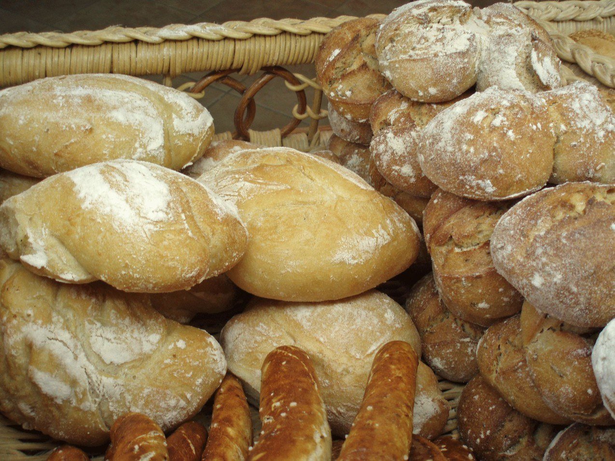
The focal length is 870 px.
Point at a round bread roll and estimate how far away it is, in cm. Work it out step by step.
Position in the image: (332, 351)
Edge pixels: (228, 323), (436, 380)
Size in the image = √((436 − 228)² + (380 − 323)²) = 216 px
Physical size ≈ 12.0 cm
Depth = focal length × physical size ÷ size in the image = 870 × 12.0 ÷ 216 = 48.3 cm
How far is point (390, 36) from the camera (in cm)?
49.6
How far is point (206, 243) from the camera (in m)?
0.434
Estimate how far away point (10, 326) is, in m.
0.436
